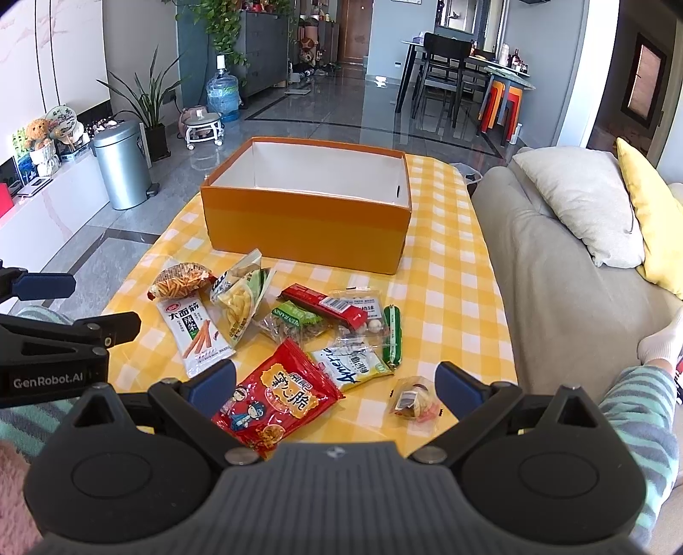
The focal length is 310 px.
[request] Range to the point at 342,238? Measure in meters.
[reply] 0.443 m.
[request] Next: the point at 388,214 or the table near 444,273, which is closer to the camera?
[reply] The point at 388,214.
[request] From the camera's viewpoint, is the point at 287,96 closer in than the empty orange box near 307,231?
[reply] No.
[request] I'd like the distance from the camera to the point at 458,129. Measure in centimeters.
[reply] 253.8 cm.
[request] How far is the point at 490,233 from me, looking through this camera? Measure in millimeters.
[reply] 822 mm.
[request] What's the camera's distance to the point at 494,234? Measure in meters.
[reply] 0.797 m.
